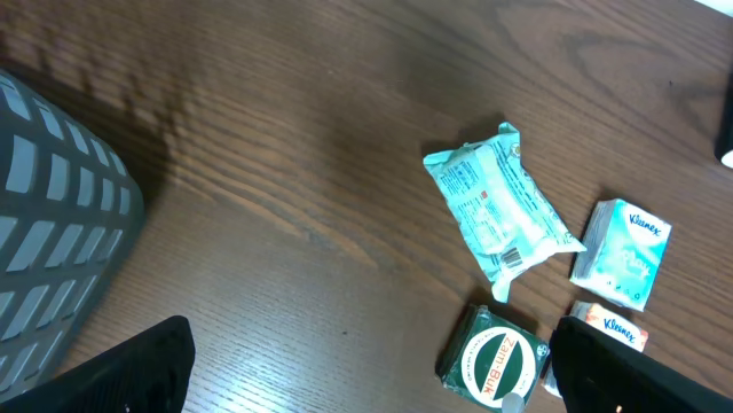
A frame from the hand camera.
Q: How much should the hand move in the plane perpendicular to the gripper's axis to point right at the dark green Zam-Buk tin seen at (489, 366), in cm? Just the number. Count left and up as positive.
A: -8.7, -14.8
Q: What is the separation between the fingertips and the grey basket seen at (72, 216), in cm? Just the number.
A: 17.0
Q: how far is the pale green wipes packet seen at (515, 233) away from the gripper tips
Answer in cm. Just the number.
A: 20.7
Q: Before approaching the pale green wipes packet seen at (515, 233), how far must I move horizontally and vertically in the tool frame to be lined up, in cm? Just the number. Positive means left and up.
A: -10.7, -6.5
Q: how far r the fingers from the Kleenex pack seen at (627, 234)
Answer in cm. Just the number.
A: 27.7
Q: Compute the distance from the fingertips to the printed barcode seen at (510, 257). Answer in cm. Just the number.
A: 20.6
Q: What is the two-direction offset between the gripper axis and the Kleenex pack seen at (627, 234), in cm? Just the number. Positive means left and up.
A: -20.0, -7.3
